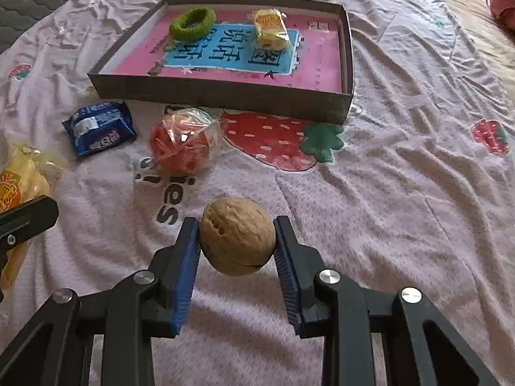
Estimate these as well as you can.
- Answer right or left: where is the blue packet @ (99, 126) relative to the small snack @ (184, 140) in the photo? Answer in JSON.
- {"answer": "left"}
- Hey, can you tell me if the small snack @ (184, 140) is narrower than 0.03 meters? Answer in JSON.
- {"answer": false}
